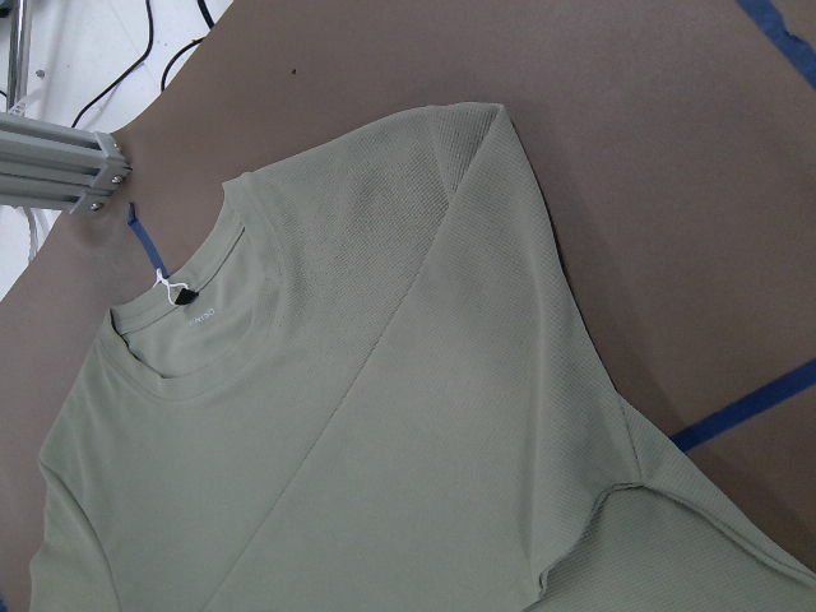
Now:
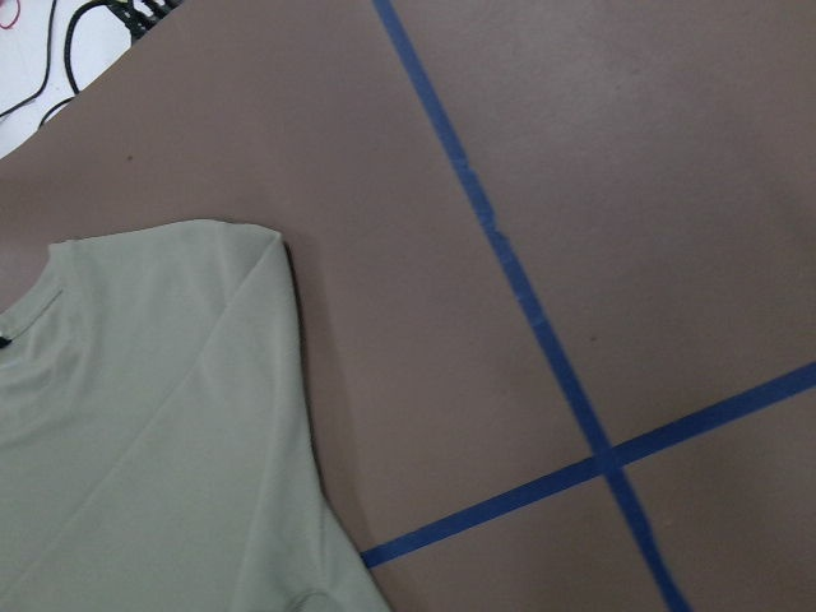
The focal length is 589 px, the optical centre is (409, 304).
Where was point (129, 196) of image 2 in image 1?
[304, 111]
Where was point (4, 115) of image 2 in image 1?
[113, 87]
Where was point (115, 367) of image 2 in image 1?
[323, 295]
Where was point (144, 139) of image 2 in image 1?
[311, 45]
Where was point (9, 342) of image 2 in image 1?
[196, 295]
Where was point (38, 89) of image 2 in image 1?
[145, 51]
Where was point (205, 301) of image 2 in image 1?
[419, 202]
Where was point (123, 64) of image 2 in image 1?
out of view
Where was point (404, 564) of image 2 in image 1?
[728, 439]
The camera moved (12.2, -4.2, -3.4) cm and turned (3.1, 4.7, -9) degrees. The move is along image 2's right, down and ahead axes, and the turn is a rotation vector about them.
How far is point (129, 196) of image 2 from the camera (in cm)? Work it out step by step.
Match in image 1: (304, 111)
Lens distortion: small
Without the rotation = (304, 111) rotated by (-3.1, -4.7, 9) degrees = (285, 125)
Disparity in x = 285 - 129 = 156 px
Pixels from centre = 285 - 409 = -124 px
Depth = (focal length × move right - pixels from centre × move ahead) / disparity = (589 × 12.2 - (-124) × (-3.4)) / 156 = (7185.8 - 421.6) / 156 = 6764.2 / 156 = 43.4 cm
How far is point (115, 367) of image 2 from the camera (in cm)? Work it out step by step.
Match in image 1: (323, 295)
Lens distortion: small
Without the rotation = (323, 295) rotated by (-3.1, -4.7, 9) degrees = (273, 309)
Disparity in x = 273 - 115 = 158 px
Pixels from centre = 273 - 409 = -136 px
Depth = (focal length × move right - pixels from centre × move ahead) / disparity = (589 × 12.2 - (-136) × (-3.4)) / 158 = (7185.8 - 462.4) / 158 = 6723.4 / 158 = 42.6 cm
